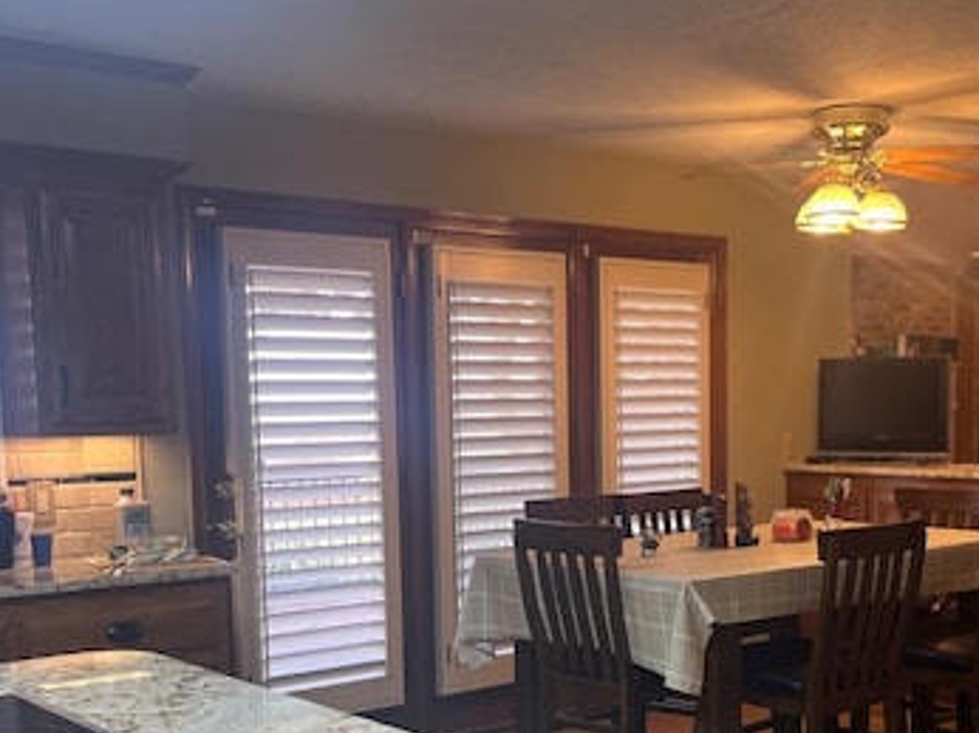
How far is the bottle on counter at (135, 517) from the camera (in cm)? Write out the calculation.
Edge pixels: (134, 489), (134, 546)
Actual size ~ 18.4 cm
Size in the image = 546 - 489 = 57 px
Focal length ~ 1350 px
Depth = focal length * actual size / size in the image = 1350 * 18.4 / 57 = 435.8 cm
